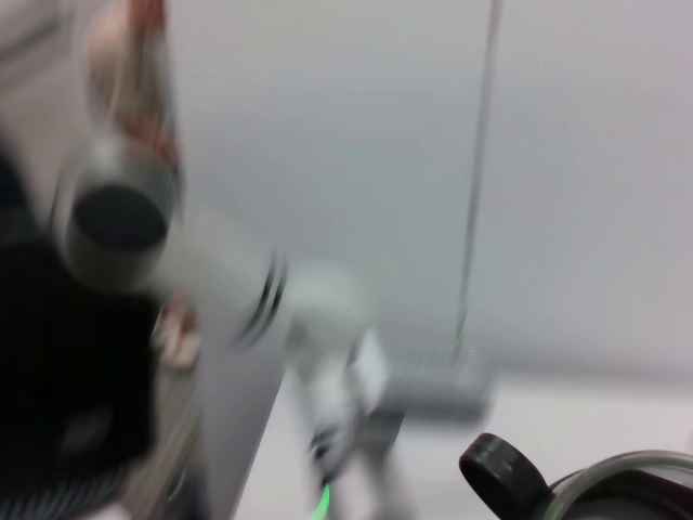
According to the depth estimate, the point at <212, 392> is 92.3 cm from the camera.
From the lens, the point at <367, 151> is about 75.6 cm away.
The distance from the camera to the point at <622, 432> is 67.0 cm.
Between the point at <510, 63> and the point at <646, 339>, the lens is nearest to the point at <510, 63>.
